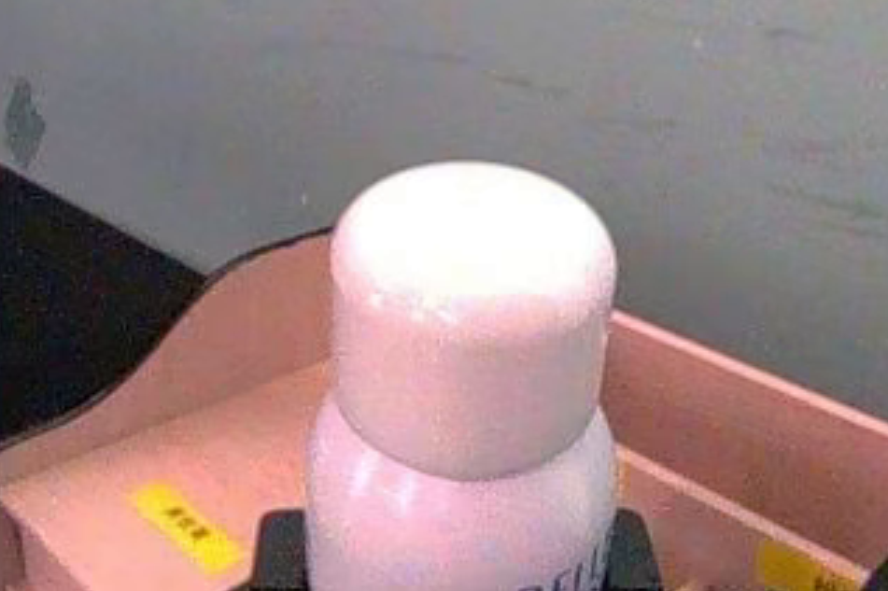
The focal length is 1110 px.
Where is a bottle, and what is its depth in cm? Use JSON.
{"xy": [458, 449], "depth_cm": 12.1}
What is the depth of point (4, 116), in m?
0.89
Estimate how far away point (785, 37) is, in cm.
41.0
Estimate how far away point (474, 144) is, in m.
0.53
